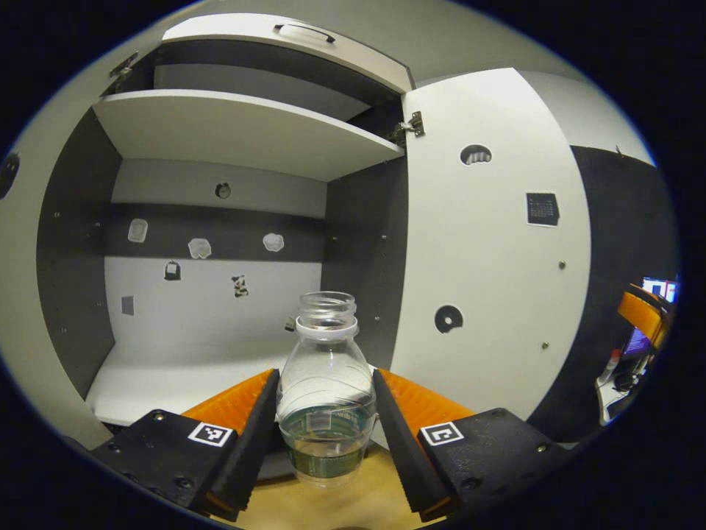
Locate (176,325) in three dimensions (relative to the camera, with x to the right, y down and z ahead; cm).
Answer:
(-34.2, 13.6, 35.1)

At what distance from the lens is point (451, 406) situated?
0.090m

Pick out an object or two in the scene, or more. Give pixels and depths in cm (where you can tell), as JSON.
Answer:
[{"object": "cabinet", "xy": [240, 132], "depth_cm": 27.6}, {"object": "counter", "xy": [334, 504]}, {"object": "bottle", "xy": [325, 390], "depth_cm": 10.5}]

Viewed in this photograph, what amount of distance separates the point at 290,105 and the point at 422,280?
0.324 meters

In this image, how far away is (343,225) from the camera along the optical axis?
1.586ft

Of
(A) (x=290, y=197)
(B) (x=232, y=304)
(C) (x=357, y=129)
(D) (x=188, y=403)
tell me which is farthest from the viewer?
(A) (x=290, y=197)

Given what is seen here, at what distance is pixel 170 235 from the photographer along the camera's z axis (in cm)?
33.9

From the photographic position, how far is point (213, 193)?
38.3 centimetres

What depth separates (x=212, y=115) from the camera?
21.2cm

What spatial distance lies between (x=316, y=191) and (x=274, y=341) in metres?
0.403

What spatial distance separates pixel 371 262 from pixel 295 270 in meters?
0.184

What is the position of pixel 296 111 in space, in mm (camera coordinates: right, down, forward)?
(-66, -231, 242)

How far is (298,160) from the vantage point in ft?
1.341

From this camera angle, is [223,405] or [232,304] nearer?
[223,405]

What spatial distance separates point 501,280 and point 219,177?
0.511m

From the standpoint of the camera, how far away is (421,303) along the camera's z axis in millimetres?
310

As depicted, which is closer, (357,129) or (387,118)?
(357,129)

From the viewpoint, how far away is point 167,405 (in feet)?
0.569
